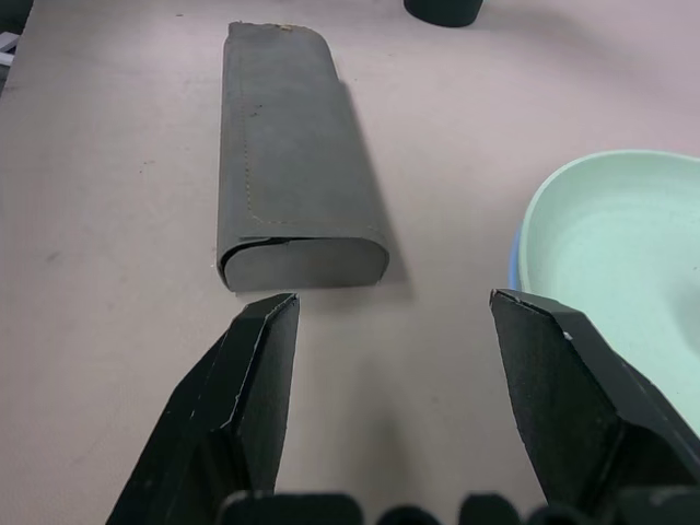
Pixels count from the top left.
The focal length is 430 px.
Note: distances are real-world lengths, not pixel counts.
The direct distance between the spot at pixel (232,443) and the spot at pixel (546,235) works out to 6 inches.
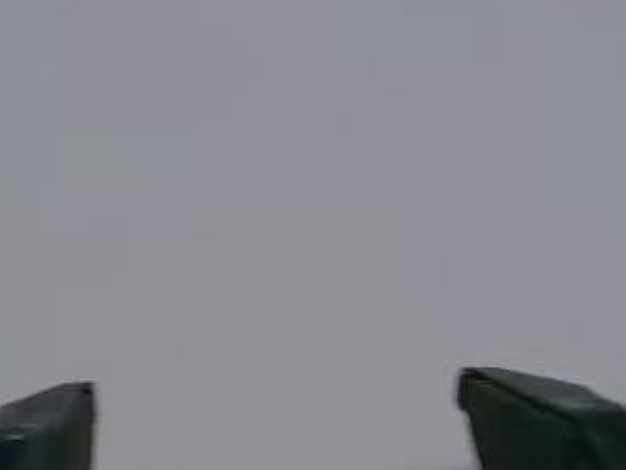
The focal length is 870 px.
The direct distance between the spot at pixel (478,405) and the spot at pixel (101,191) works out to 20 inches.
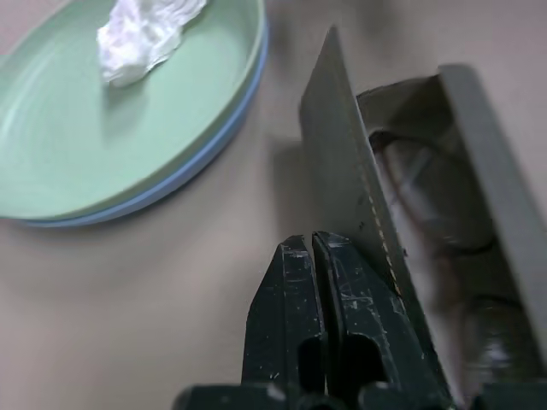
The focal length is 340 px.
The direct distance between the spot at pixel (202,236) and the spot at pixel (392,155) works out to 4 inches.
